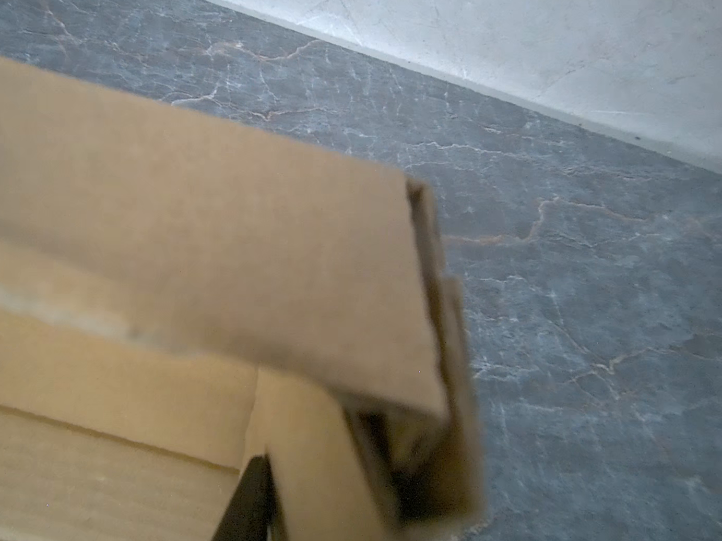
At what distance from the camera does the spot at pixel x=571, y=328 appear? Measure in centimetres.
The spot at pixel x=571, y=328 sits about 26.5 cm away.
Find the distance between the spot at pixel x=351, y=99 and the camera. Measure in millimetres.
About 302 mm from the camera.
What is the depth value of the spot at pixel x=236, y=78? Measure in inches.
The camera is 10.9 in from the spot at pixel x=236, y=78.
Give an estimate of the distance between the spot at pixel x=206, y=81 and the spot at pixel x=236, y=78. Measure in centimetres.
Just about 2.4 cm.
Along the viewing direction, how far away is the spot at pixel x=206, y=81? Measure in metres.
Its depth is about 0.267 m.
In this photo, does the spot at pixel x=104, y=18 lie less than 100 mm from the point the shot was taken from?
Nope.
